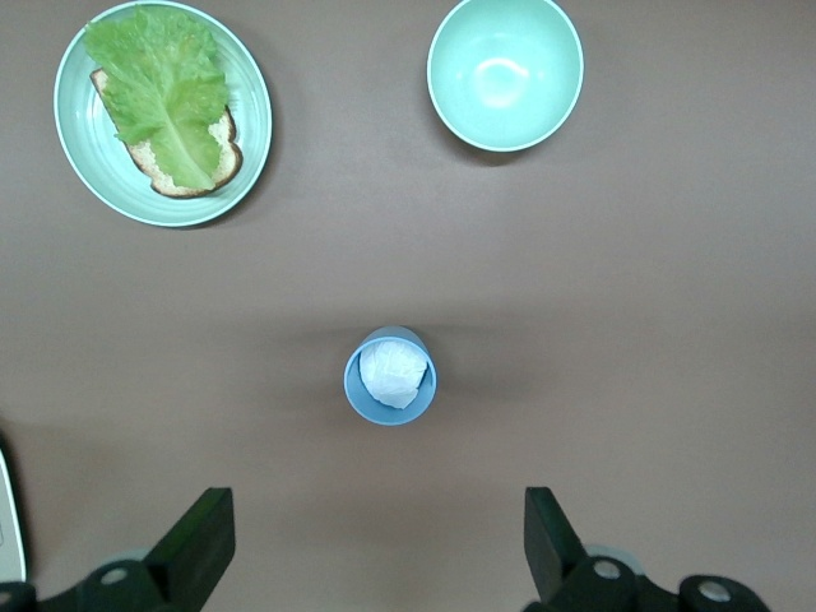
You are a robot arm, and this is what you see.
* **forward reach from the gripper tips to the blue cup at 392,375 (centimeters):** 30.2
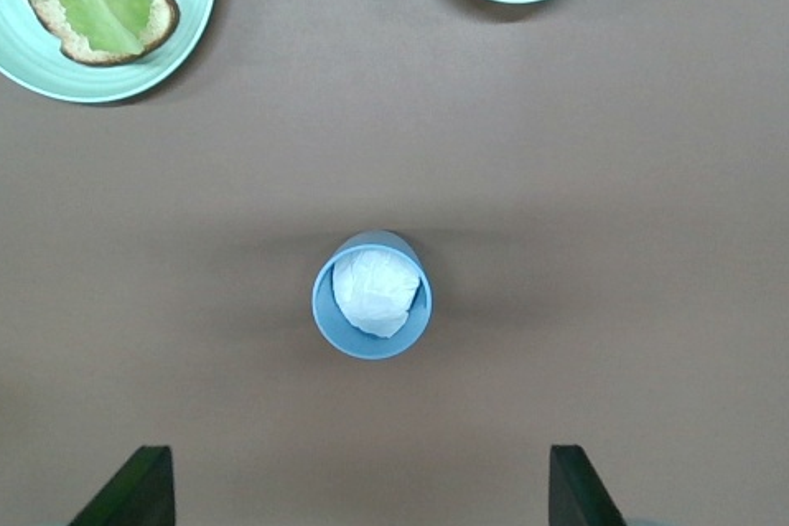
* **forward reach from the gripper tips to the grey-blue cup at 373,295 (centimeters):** 30.1
